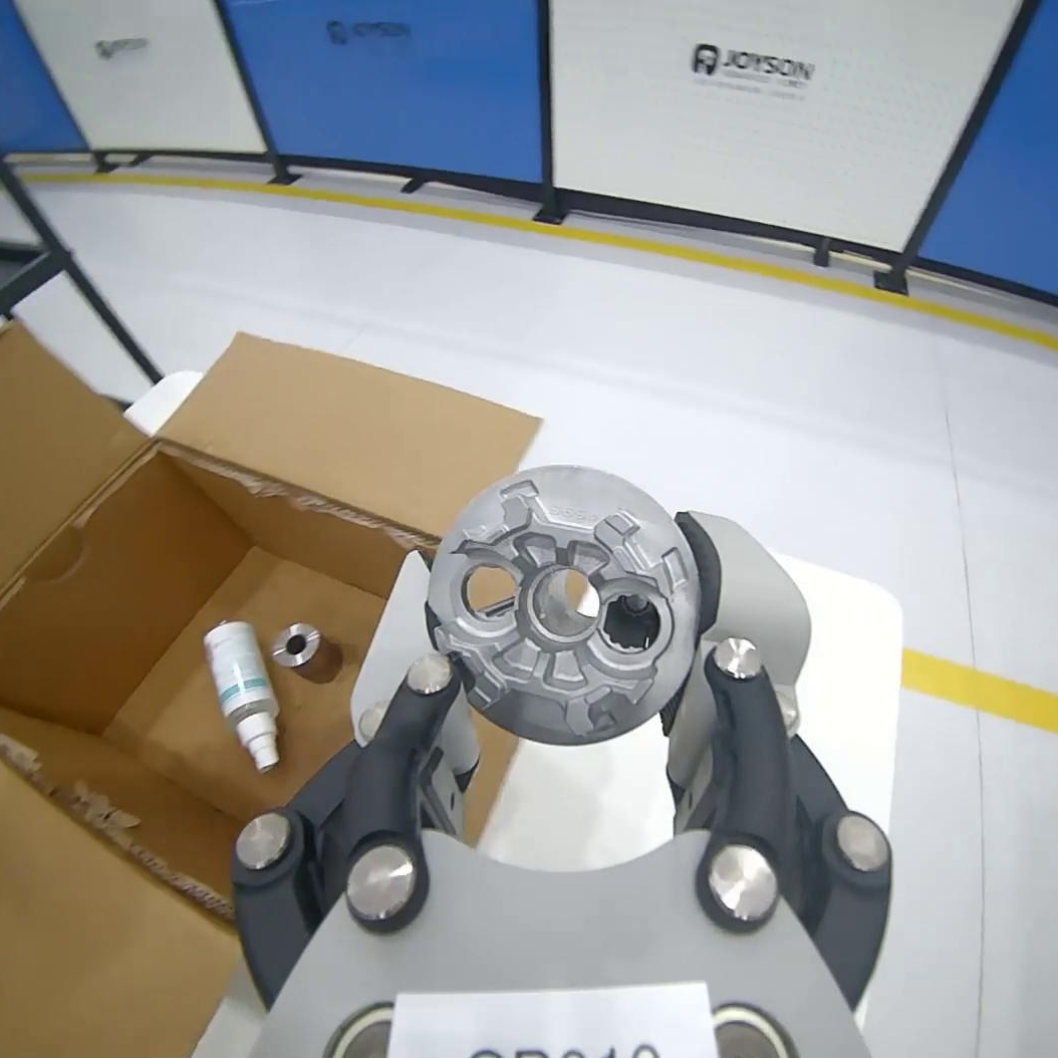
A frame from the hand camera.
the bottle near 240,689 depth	37.7 cm
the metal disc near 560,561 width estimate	5.7 cm
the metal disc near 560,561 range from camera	10.1 cm
